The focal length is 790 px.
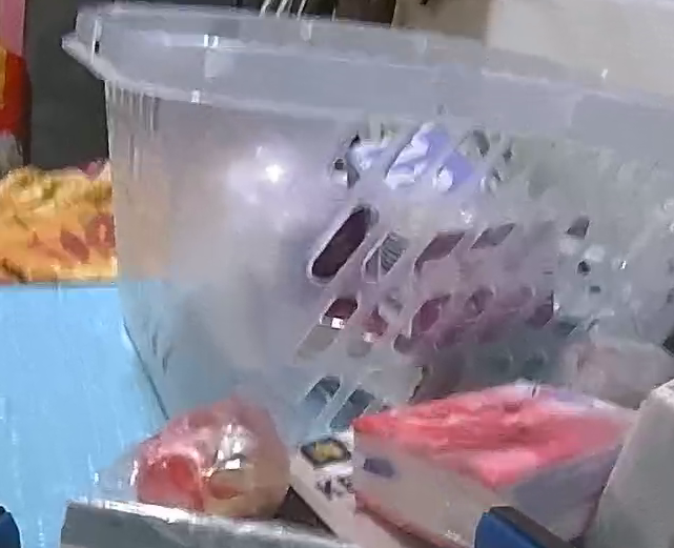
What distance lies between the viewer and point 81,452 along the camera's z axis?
23.0cm

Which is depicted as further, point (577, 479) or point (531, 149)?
point (531, 149)

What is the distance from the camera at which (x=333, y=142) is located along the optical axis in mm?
191

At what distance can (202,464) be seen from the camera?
0.583ft

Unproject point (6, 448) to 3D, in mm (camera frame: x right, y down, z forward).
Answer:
(-102, 54, 225)

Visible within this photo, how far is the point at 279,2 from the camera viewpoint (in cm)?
194.7

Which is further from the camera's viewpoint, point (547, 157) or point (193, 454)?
point (547, 157)

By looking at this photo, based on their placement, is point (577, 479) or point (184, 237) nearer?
point (577, 479)

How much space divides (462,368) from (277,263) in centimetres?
7.0

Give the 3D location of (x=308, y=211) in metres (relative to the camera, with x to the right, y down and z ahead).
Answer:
(-0.007, -0.016, 0.200)

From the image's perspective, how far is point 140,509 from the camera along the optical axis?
16.3 cm

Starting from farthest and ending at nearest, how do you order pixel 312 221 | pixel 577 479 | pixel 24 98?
pixel 24 98, pixel 312 221, pixel 577 479

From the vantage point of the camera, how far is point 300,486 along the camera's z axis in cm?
18.5

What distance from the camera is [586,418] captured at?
7.43 inches

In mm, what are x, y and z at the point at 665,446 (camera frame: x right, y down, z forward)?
(74, 37, 162)

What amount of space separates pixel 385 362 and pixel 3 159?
2457 mm

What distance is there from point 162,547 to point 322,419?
0.077 metres

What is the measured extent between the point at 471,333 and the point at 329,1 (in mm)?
1737

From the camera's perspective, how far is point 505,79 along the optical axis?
0.631 feet

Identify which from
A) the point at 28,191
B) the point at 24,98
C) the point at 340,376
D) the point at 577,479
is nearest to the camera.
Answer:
the point at 577,479

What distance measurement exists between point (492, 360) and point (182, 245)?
0.101 meters

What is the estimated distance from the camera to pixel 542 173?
21.3 cm

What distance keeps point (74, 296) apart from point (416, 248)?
0.183 m
